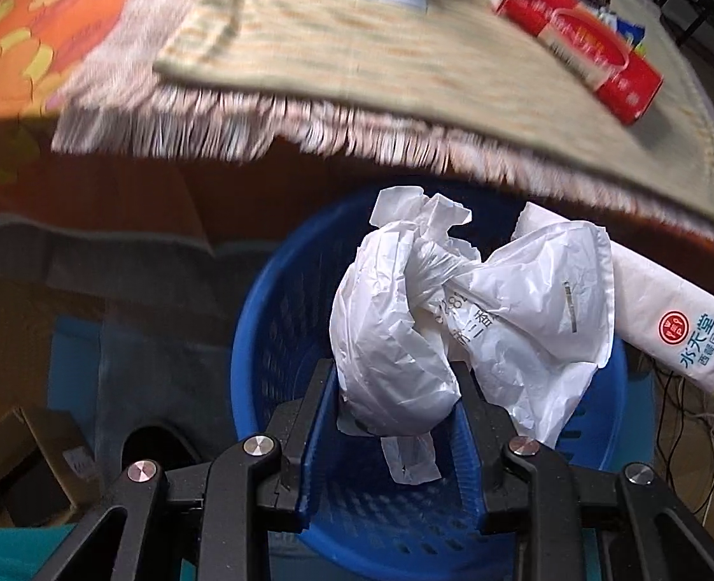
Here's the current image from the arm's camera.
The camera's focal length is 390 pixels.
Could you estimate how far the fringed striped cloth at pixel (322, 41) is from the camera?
About 18.8 cm
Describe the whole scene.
A gripper holds a crumpled white plastic bag over a blue slotted basket on the floor. Above it is the edge of a surface covered with a fringed, cream-toned cloth, with a red packet on top and an orange patterned cloth at the left. A white printed package lies at the right, and a cardboard box sits at the lower left.
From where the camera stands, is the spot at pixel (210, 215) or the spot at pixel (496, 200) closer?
The spot at pixel (496, 200)
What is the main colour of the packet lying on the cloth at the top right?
Red
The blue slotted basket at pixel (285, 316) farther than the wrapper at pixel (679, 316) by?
About 10.2 cm
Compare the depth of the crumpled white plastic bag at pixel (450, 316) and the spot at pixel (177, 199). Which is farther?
The spot at pixel (177, 199)
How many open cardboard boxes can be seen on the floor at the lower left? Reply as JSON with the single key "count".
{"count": 1}
